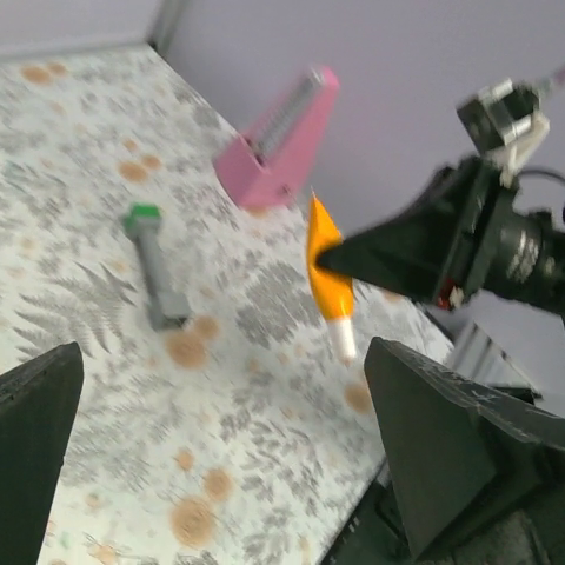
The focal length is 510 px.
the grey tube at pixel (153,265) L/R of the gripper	left
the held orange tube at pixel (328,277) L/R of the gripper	right
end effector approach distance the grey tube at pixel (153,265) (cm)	29.7
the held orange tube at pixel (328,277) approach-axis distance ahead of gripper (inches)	5.7
